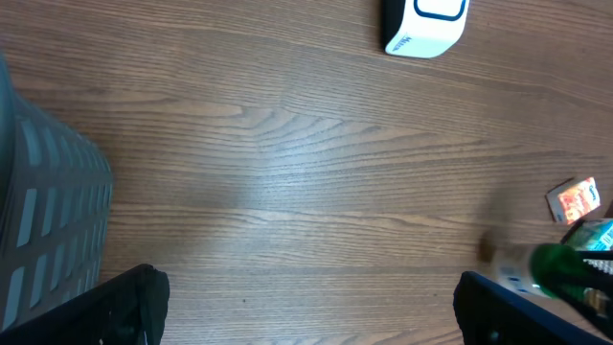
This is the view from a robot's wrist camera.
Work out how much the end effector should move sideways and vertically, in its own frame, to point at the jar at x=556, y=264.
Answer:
right 11.8 inches / down 7.4 inches
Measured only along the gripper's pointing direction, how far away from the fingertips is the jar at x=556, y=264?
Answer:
8.4 inches
